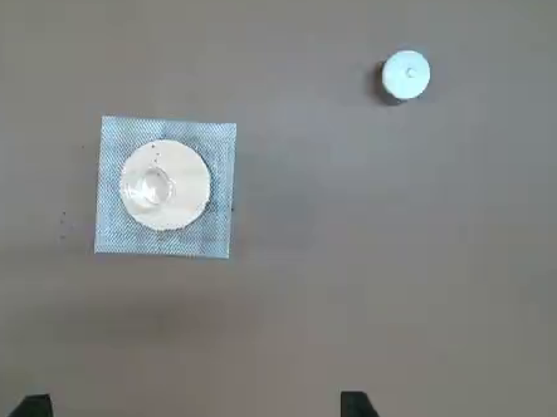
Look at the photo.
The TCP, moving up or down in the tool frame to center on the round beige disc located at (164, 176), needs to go 65 mm up.
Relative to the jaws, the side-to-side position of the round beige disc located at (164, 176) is 51 mm left.
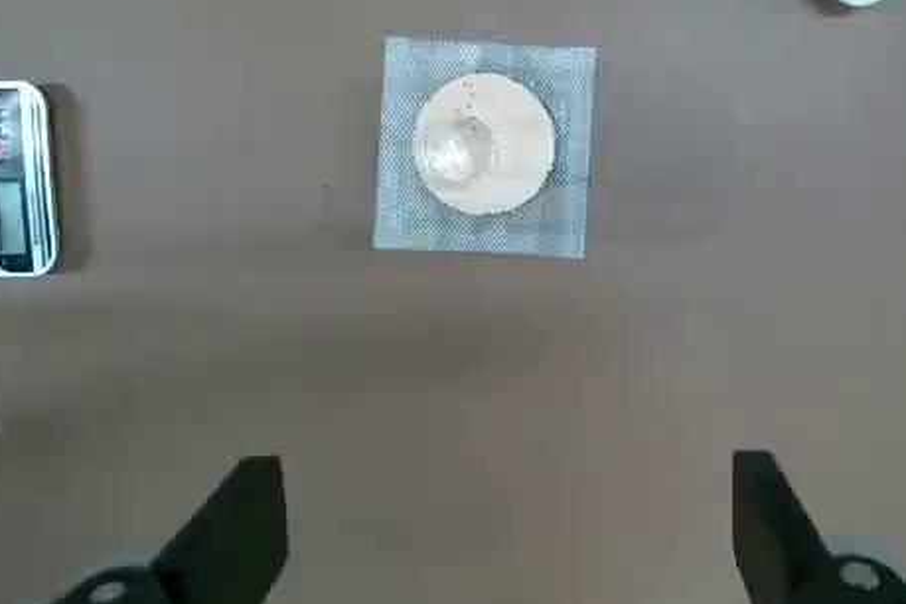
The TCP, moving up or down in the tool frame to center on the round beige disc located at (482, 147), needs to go 46 mm up.
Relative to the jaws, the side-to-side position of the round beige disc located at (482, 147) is 36 mm left.
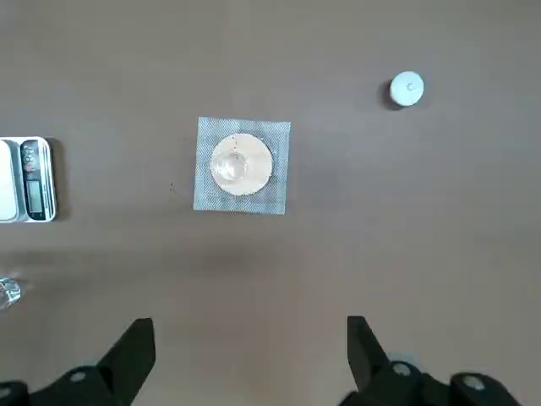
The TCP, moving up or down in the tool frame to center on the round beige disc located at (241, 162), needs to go 77 mm up.
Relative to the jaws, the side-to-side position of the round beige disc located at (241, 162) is 33 mm left.
